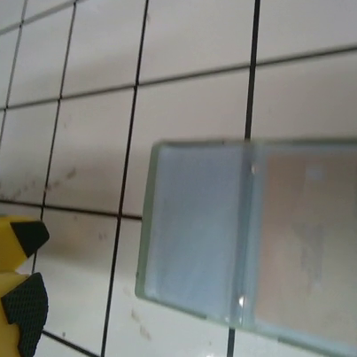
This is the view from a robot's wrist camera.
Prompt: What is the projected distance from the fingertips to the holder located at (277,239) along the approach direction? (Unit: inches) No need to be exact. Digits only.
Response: 3

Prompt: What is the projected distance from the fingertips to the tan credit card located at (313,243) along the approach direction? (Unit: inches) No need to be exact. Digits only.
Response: 3

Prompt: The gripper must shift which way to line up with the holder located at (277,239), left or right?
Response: right

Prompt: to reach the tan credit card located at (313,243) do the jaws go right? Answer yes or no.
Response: Yes

